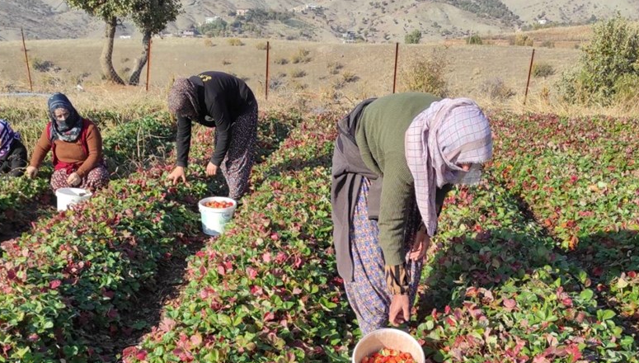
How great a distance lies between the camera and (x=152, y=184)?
605 centimetres

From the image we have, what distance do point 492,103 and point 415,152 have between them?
1326cm

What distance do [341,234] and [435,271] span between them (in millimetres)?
1305

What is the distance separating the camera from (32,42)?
39.5 metres

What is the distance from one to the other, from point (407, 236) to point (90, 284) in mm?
2464

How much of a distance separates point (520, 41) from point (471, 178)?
4209cm

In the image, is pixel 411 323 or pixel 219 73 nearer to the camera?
pixel 411 323

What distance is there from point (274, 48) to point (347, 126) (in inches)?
1273

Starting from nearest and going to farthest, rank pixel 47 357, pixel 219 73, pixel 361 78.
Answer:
pixel 47 357, pixel 219 73, pixel 361 78

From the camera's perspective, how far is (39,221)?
5607 millimetres

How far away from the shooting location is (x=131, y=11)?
17.8 metres

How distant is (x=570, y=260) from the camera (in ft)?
16.4

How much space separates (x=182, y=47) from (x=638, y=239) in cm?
3384

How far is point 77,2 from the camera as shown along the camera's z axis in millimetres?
17735

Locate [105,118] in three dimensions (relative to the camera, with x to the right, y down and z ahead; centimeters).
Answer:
(-394, -115, 1019)

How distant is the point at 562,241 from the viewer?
17.6 ft

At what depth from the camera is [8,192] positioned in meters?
5.94

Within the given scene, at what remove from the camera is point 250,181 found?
22.5 feet

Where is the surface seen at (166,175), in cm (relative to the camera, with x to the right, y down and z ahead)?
(-178, -6, 637)

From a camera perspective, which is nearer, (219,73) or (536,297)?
(536,297)

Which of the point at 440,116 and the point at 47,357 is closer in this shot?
the point at 440,116

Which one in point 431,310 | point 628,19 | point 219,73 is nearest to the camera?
point 431,310

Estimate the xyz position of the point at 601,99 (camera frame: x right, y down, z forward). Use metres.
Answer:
(7.34, -2.12, 13.97)
